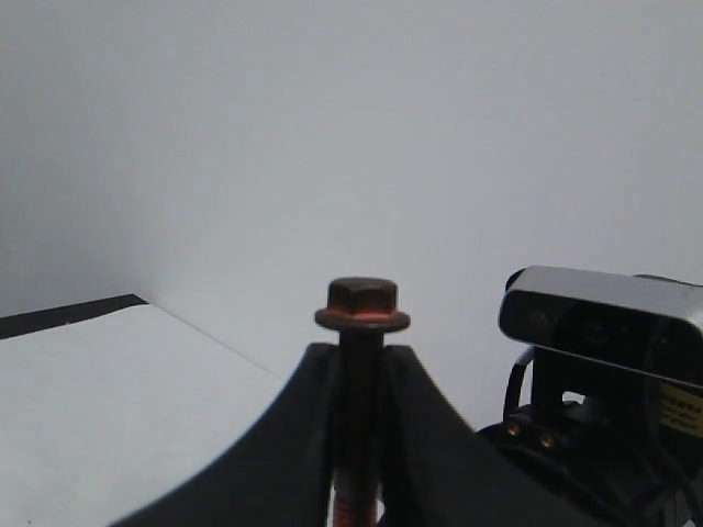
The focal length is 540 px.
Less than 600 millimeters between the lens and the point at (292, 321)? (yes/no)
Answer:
No.
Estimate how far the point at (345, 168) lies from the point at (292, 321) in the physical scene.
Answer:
219 millimeters.
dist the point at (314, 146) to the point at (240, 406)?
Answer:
317 millimeters.
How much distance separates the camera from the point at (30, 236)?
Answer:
826 millimeters.
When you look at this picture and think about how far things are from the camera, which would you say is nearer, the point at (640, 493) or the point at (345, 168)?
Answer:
The point at (640, 493).
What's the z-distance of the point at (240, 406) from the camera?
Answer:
637 millimeters.
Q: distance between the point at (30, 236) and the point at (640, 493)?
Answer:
877 millimeters.
